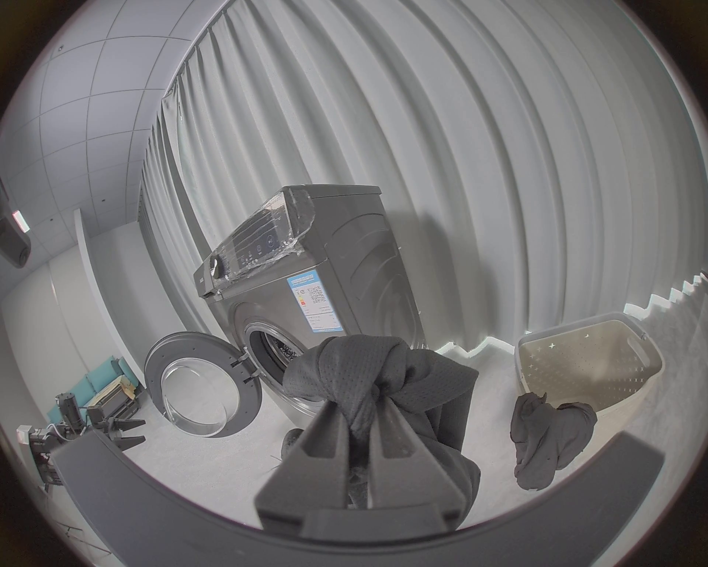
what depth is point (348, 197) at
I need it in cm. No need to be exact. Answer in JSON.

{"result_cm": 39}

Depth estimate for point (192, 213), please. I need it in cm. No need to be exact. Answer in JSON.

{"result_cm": 128}

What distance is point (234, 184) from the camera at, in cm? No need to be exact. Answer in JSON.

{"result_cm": 99}

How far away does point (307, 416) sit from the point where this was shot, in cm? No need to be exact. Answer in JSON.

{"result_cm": 60}

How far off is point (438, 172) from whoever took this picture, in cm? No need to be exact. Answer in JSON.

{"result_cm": 60}

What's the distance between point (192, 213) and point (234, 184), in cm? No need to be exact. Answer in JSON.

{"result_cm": 71}

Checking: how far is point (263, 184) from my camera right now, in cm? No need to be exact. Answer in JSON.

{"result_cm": 92}

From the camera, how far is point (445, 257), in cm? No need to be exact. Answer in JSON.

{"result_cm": 72}

